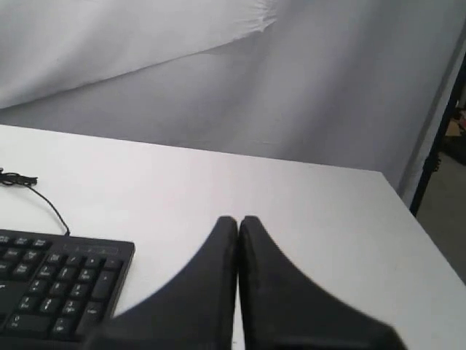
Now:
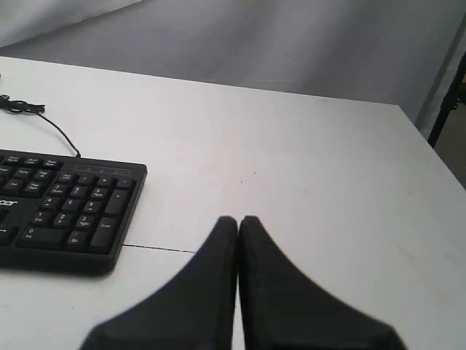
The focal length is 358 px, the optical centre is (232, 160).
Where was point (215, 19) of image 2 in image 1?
[206, 87]
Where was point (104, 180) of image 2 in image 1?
[92, 260]
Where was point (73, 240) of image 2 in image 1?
[59, 328]
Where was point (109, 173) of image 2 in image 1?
[97, 252]
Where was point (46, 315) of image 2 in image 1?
out of view
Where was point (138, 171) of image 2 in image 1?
[126, 250]
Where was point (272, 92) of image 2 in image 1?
[260, 159]
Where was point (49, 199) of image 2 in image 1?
[37, 282]
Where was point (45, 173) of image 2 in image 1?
[34, 254]
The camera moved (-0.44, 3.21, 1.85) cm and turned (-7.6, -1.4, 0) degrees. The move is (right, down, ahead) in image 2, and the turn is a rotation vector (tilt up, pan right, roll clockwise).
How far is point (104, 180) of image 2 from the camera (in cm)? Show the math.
Same point in image 1: (92, 260)
Lens distortion: small
Corrected for the turn = (92, 260) rotated by (7.6, 1.4, 0) degrees = (106, 210)
Shift in y = 210 - 180 = 30 px
Pixels from centre = 210 - 160 = 50 px
Depth = (focal length × move down - pixels from centre × move ahead) / shift = (358 × 3.21 - 50 × 1.85) / 30 = (1149.18 - 92.5) / 30 = 1056.68 / 30 = 35.2 cm
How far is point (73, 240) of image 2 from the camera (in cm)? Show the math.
Same point in image 1: (59, 328)
Lens distortion: small
Corrected for the turn = (59, 328) rotated by (7.6, 1.4, 0) degrees = (78, 272)
Shift in y = 272 - 240 = 32 px
Pixels from centre = 272 - 160 = 112 px
Depth = (focal length × move down - pixels from centre × move ahead) / shift = (358 × 3.21 - 112 × 1.85) / 32 = (1149.18 - 207.2) / 32 = 941.98 / 32 = 29.4 cm
